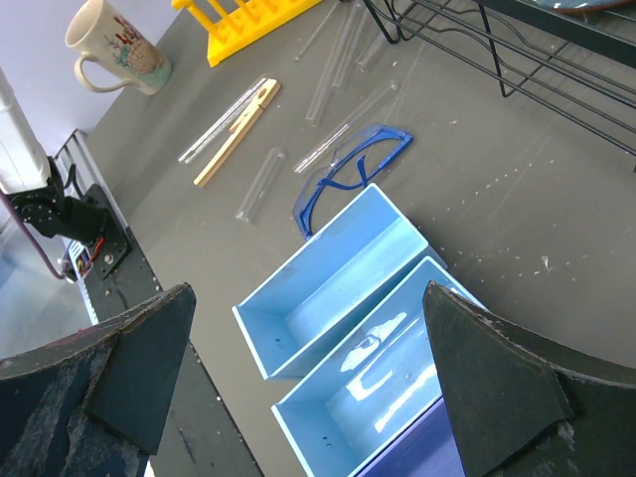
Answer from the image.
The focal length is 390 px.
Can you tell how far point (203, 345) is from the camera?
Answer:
Somewhere near 45.4 centimetres.
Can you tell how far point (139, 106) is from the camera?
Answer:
Somewhere near 70.8 centimetres.
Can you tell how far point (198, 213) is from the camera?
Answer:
Somewhere near 53.1 centimetres.
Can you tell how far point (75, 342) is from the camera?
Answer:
Somewhere near 8.9 centimetres.
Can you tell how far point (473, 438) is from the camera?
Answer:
Somewhere near 10.4 centimetres.
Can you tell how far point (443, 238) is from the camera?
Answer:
Somewhere near 35.0 centimetres.
